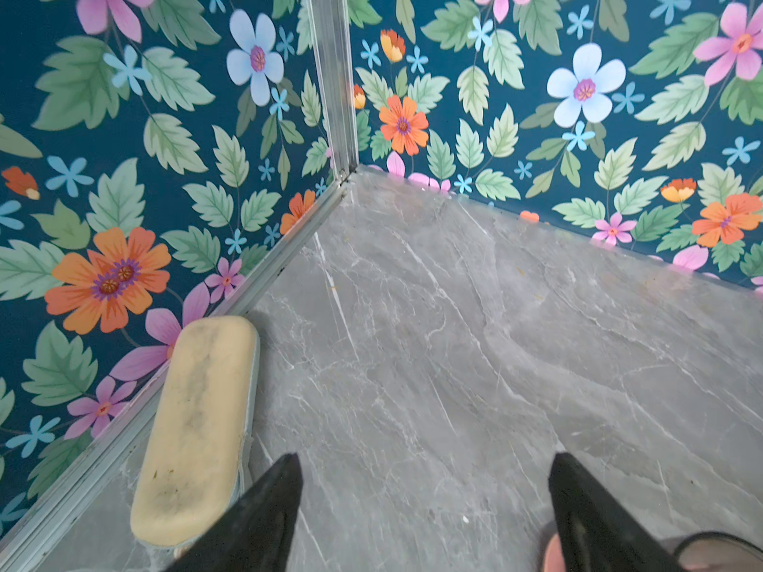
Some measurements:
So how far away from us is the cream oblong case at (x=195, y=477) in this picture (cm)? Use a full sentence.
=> The cream oblong case at (x=195, y=477) sits 24.3 centimeters from the camera.
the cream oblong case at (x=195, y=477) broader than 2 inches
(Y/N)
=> Y.
